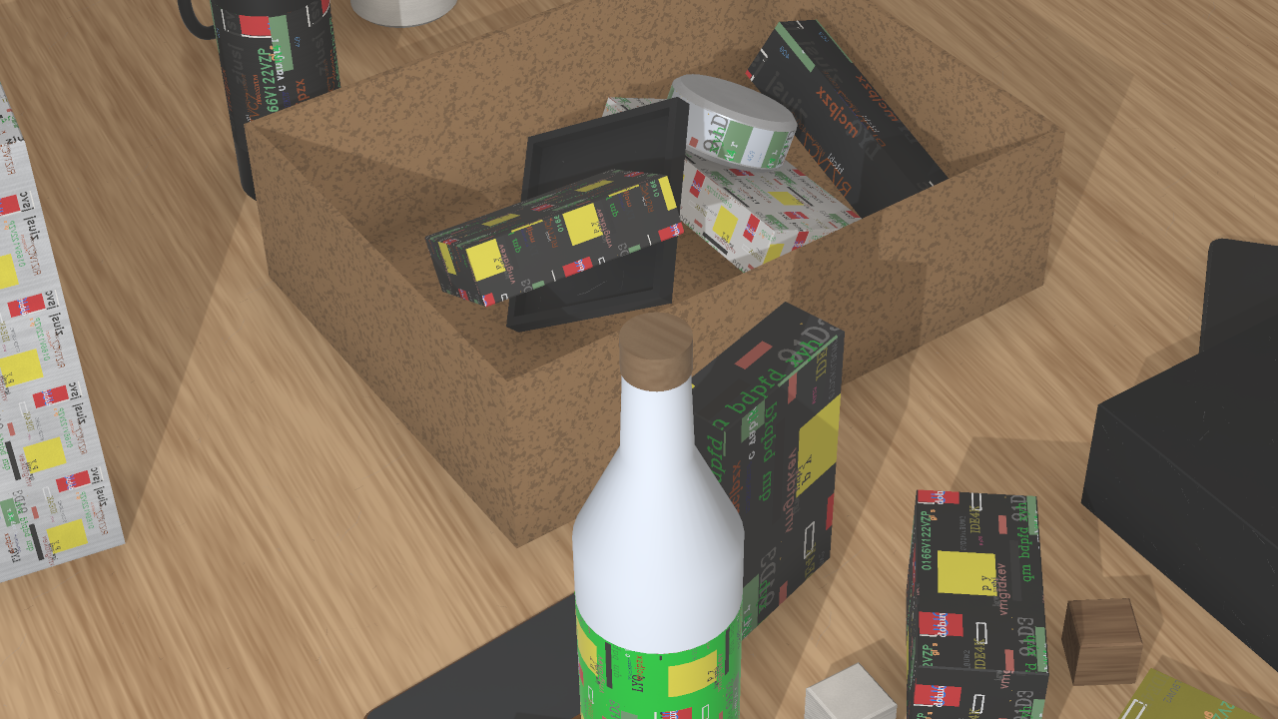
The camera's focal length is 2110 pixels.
Prompt: Depth reading at the block seen at (1101, 642)? No need to be exact.
Response: About 108 centimetres

Prompt: how far away is the bottle seen at (658, 551) from the camera in this shot
No need to be exact.
Response: About 89 centimetres

Prompt: Give me the range from the camera to the box seen at (975, 608). No need to be exact.
Response: About 104 centimetres

Prompt: How much extra depth does the point at (1177, 14) have over the point at (91, 385)? No need to be exact.
Response: About 30 centimetres

Prompt: For the point at (320, 27) and the point at (18, 385), which is farther from the camera?
Response: The point at (320, 27)

Prompt: Find the distance between the point at (202, 287) and the camera. No need to be exact.
Response: About 136 centimetres

Prompt: dist the bottle seen at (658, 551) to the block seen at (1101, 642)? No need to be exact.
Response: About 30 centimetres

